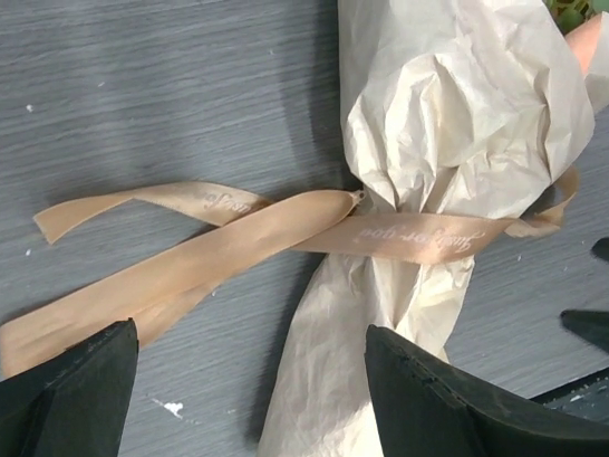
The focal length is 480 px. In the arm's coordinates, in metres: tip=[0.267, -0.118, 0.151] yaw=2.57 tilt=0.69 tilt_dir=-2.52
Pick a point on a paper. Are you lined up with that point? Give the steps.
Paper: at (469, 97)
Where the gripper would land if lowered vertically: (181, 248)
Gap right in the picture: about 0.123 m
Gap up in the picture: about 0.078 m
Picture right, in the arm's axes = (cos(yaw), sin(yaw)) = (cos(2.57), sin(2.57)) = (-0.841, 0.541)
Picture up, in the arm's axes = (-sin(yaw), cos(yaw)) = (-0.541, -0.841)
Move = gap right * picture right + gap up * picture up = 0.123 * (-0.841, 0.541) + 0.078 * (-0.541, -0.841) = (-0.146, 0.001) m
Goal = tip + move = (0.267, -0.118) + (-0.146, 0.001) = (0.121, -0.117) m
Distance to move = sqrt((-0.146)^2 + 0.001^2) = 0.146 m
Lined up (within 0.02 m)? 0.146 >= 0.02, so no
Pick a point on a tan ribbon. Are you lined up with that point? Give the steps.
Tan ribbon: at (151, 293)
Where the gripper would land if lowered vertically: (181, 248)
Gap right in the picture: about -0.018 m
Gap up in the picture: about -0.025 m
Picture right, in the arm's axes = (cos(yaw), sin(yaw)) = (cos(2.57), sin(2.57)) = (-0.841, 0.541)
Picture up, in the arm's axes = (-sin(yaw), cos(yaw)) = (-0.541, -0.841)
Move = gap right * picture right + gap up * picture up = -0.018 * (-0.841, 0.541) + (-0.025) * (-0.541, -0.841) = (0.029, 0.011) m
Goal = tip + move = (0.267, -0.118) + (0.029, 0.011) = (0.296, -0.107) m
Distance to move = sqrt(0.029^2 + 0.011^2) = 0.031 m
Lined up (within 0.02 m)? 0.031 >= 0.02, so no
